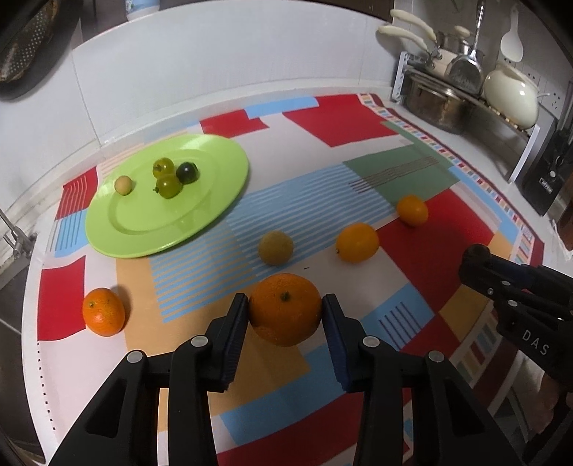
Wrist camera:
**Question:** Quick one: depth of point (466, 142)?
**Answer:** Around 40.7 cm.

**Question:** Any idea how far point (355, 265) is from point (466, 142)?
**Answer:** Estimated: 53.5 cm.

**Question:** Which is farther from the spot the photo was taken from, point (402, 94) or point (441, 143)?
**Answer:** point (402, 94)

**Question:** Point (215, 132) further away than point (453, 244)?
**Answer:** Yes

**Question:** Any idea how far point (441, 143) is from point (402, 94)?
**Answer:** Around 22.9 cm.

